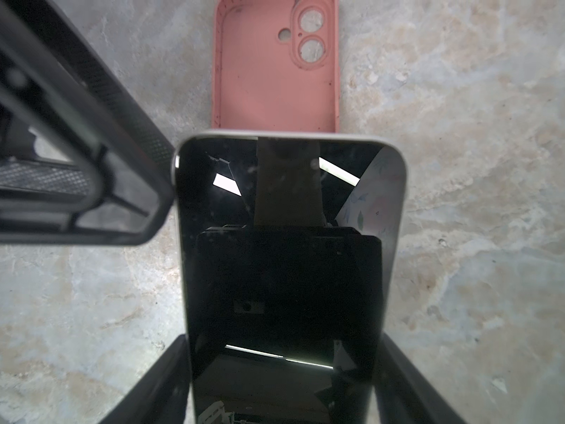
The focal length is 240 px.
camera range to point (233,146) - 6.7 cm
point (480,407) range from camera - 12.7 cm
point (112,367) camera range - 14.9 cm
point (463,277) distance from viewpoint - 13.1 cm
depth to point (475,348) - 12.9 cm
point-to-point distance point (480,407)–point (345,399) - 9.9 cm
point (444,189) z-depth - 13.5 cm
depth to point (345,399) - 8.6 cm
